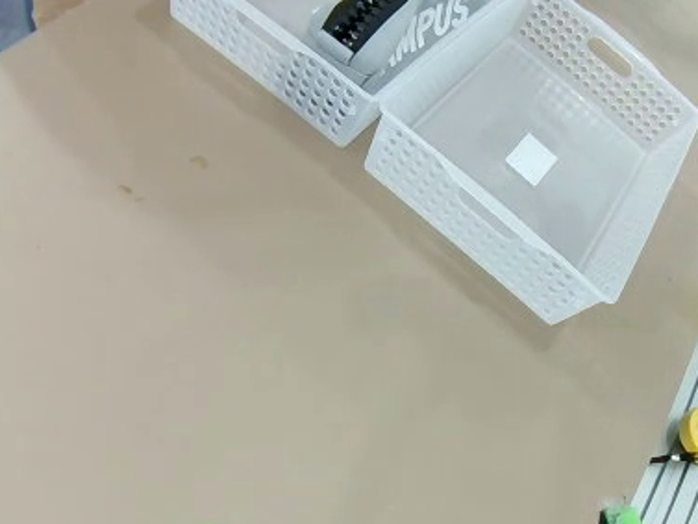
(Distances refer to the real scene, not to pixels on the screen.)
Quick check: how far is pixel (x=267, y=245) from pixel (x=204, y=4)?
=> 19.8 cm
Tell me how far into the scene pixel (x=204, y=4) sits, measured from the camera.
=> That's 48.7 cm.
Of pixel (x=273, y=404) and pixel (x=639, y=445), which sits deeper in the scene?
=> Pixel (x=639, y=445) is more distant.
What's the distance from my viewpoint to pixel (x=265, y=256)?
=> 45.5 cm.
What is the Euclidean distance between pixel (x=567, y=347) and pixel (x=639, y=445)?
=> Looks like 9.9 cm.
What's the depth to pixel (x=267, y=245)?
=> Estimated at 46.0 cm.
